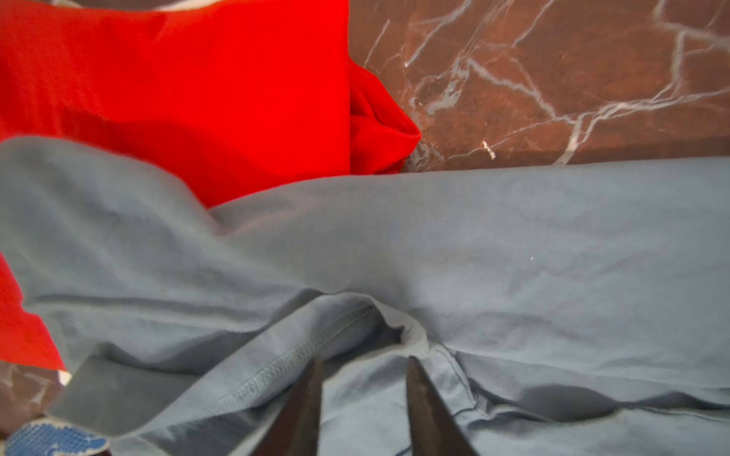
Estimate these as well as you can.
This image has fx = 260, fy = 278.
the surface at (x=494, y=45) vs the surface at (x=208, y=116) closest: the surface at (x=208, y=116)
camera distance the surface at (x=501, y=360) minus the surface at (x=189, y=67): 1 inch
the surface at (x=644, y=365) depth (from camera): 6 inches
viewer distance to the surface at (x=640, y=323): 6 inches
the surface at (x=407, y=122) z distance from camera: 6 inches
